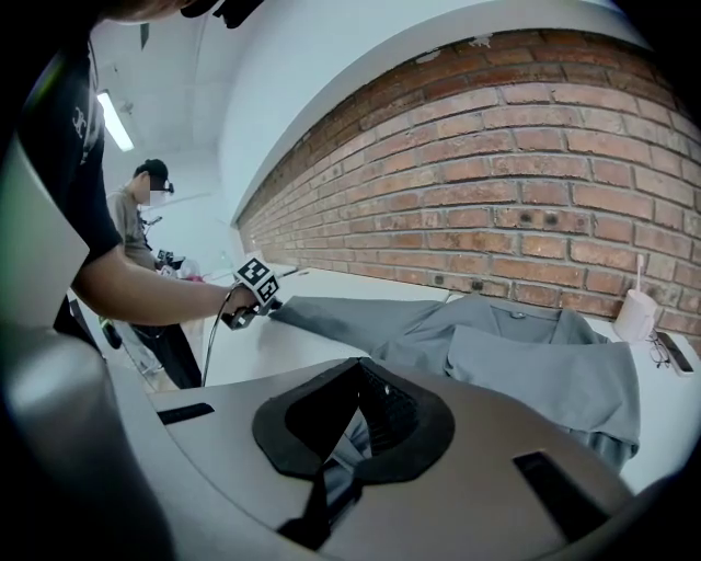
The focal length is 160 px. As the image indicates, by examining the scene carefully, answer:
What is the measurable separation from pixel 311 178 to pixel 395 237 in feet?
1.75

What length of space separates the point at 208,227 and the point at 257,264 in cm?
325.4

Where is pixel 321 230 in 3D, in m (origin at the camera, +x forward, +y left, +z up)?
(0.796, 0.190, 0.243)

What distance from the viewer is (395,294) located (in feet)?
1.64

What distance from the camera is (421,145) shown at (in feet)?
1.19

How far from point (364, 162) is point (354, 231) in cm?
25.9

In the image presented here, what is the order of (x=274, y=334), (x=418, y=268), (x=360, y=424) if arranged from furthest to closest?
1. (x=418, y=268)
2. (x=274, y=334)
3. (x=360, y=424)

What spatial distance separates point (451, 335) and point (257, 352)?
0.41 metres

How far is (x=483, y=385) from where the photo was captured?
16.5 centimetres

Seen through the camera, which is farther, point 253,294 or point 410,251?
point 410,251

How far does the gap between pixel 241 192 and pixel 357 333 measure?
1695 mm

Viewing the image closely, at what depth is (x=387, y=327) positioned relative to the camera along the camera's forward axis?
1.111ft

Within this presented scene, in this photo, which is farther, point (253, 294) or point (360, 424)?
point (253, 294)

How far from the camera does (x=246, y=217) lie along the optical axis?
74.02 inches

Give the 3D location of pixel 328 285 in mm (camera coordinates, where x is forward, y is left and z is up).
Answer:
(663, 127, -25)

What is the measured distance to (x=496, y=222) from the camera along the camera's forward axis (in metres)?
0.31

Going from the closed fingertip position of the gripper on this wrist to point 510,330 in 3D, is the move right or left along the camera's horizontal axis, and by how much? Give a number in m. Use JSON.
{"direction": "right", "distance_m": 0.318}

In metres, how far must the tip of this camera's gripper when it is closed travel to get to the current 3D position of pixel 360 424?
0.13

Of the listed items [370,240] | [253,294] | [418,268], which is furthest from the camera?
[370,240]

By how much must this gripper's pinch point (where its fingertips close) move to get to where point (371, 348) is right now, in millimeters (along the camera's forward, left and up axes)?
(182, -30, -74)

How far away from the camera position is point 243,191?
3.855ft

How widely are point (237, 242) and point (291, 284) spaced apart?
2.84m

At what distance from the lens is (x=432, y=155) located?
35.5cm

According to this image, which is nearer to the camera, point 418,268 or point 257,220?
point 418,268

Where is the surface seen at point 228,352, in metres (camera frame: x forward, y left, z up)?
(0.327, 0.325, -0.181)

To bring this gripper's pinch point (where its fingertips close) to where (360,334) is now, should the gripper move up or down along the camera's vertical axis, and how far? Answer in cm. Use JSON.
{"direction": "down", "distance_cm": 6.2}

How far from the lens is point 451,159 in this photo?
1.076 feet
